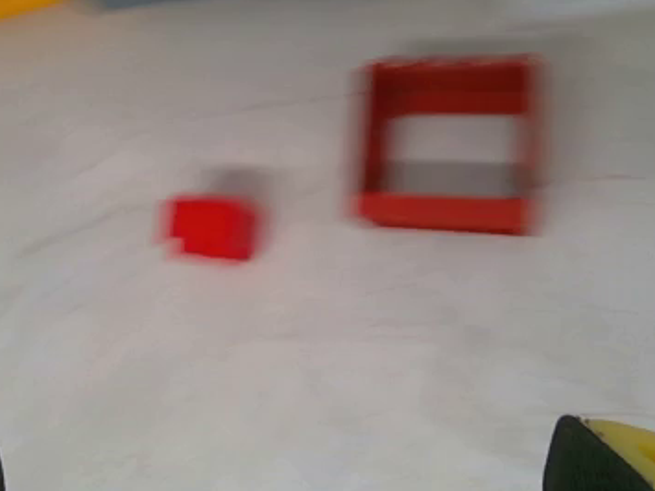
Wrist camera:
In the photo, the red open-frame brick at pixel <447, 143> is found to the right of the gripper.
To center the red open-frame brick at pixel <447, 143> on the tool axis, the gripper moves 0.07 m to the right and 0.04 m down.
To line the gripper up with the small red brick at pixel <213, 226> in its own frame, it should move 0.02 m to the left and 0.07 m down.
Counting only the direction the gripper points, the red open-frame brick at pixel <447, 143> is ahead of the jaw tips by 0.20 m.
